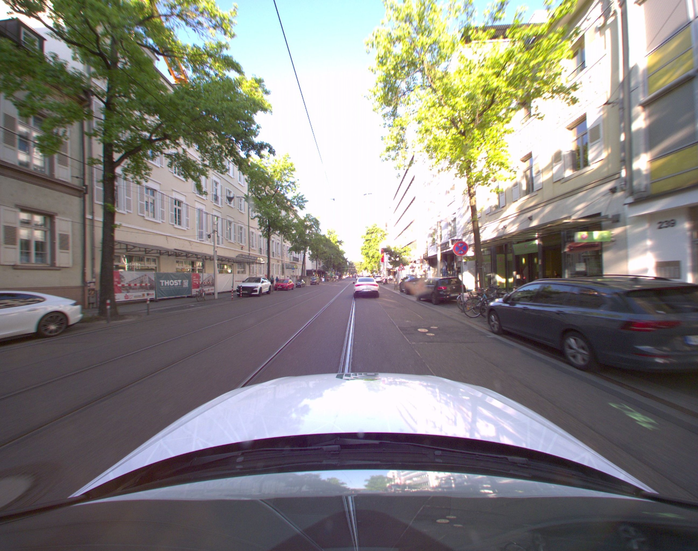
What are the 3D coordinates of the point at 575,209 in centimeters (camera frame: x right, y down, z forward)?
(880, -252, 1035)

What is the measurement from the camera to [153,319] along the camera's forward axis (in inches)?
411

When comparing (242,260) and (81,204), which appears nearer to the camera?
(81,204)

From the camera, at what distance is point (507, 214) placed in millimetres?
15084

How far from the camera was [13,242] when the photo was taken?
10778 millimetres

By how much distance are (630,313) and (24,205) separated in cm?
1979

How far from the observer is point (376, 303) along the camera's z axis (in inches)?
558

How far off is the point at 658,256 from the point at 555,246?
6436mm

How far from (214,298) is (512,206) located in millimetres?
21035

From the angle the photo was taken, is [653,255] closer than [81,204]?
Yes

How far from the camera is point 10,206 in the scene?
10742 mm

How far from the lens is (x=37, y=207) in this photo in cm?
1164

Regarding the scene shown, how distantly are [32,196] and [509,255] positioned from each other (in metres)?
24.6

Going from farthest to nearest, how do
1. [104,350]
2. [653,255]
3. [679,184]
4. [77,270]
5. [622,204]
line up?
[77,270] > [622,204] > [653,255] > [679,184] > [104,350]

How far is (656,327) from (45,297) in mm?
13616

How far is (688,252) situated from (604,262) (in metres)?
2.23

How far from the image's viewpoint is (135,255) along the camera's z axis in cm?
1692

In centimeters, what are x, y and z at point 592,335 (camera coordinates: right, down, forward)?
(361, 93, 395)

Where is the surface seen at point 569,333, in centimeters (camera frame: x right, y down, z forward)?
(368, 100, 445)

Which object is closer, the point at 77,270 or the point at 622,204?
the point at 622,204

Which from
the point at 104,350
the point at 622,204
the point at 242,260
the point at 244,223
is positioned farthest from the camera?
the point at 244,223

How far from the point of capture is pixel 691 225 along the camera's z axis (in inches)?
297

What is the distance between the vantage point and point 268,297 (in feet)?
66.8
